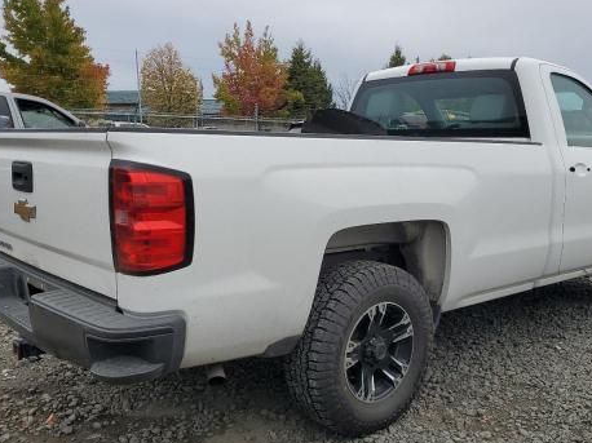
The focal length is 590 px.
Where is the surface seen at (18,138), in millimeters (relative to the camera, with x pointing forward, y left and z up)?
(2701, 1217, 362)

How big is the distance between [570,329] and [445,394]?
64.0 inches

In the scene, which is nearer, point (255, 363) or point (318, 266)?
point (318, 266)

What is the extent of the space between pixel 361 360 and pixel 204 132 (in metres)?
1.30

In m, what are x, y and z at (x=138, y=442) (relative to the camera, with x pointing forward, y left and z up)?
(2.78, 0.73, -1.04)

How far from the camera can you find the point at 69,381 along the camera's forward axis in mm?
3435

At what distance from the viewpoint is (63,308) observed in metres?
2.20

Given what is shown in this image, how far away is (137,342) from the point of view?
2037mm

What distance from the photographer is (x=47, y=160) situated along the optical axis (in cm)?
245

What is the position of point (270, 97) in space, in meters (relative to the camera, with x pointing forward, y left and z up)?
(34.14, 1.40, 7.09)

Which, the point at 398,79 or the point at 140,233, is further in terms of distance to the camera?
the point at 398,79

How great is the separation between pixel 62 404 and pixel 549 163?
3.05 meters

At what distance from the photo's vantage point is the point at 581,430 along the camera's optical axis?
2791 millimetres

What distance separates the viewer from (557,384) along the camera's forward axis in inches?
131

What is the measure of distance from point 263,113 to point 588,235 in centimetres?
3160

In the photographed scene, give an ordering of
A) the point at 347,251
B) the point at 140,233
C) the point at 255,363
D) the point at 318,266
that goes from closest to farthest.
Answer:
the point at 140,233 < the point at 318,266 < the point at 347,251 < the point at 255,363

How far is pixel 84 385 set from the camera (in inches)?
133

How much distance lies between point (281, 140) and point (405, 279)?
953 millimetres

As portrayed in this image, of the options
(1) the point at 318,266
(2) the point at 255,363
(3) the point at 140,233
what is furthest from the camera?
(2) the point at 255,363

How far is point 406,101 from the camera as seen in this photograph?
4.19 metres

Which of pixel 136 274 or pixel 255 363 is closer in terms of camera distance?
pixel 136 274

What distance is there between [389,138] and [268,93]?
32.2 metres

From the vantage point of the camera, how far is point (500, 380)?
3398 mm
